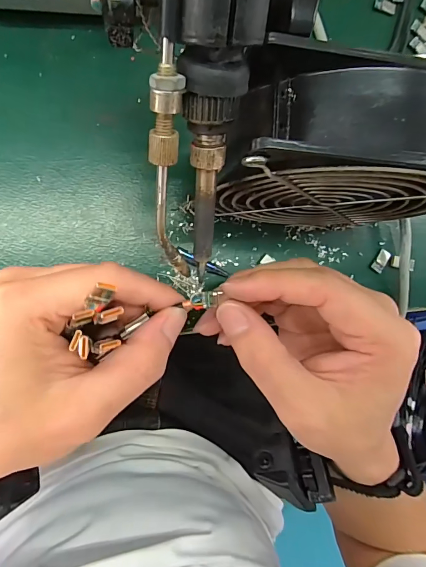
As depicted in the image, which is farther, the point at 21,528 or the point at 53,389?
the point at 21,528

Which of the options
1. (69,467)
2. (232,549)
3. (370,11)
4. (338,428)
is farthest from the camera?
(69,467)

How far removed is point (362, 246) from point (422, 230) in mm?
52

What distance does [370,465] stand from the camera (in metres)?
0.226

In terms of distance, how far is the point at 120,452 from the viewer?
39.6cm

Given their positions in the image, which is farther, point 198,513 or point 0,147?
point 198,513

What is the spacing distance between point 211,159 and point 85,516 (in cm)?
34.1

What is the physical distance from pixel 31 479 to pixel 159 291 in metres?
0.186

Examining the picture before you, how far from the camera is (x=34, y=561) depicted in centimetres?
30.7

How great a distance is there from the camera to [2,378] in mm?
139

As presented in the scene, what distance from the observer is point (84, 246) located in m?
0.215

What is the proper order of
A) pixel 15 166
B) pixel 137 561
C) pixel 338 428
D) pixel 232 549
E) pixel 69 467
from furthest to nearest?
pixel 69 467 > pixel 232 549 > pixel 137 561 > pixel 15 166 > pixel 338 428

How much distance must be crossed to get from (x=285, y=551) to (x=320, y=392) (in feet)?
1.445

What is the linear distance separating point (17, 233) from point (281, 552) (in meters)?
0.520

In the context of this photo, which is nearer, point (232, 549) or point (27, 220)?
point (27, 220)

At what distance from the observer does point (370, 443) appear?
19.7cm

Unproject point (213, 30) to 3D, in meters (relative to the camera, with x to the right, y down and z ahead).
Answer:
(0.000, -0.071, 0.094)

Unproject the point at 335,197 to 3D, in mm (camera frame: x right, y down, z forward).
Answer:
(58, -43, 176)

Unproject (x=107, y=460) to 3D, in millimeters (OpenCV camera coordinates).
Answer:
(-112, 181, 390)

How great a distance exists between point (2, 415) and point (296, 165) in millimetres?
149

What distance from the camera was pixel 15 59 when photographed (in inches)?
7.83

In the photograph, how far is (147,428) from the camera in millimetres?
426

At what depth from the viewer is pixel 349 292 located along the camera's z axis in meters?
0.163
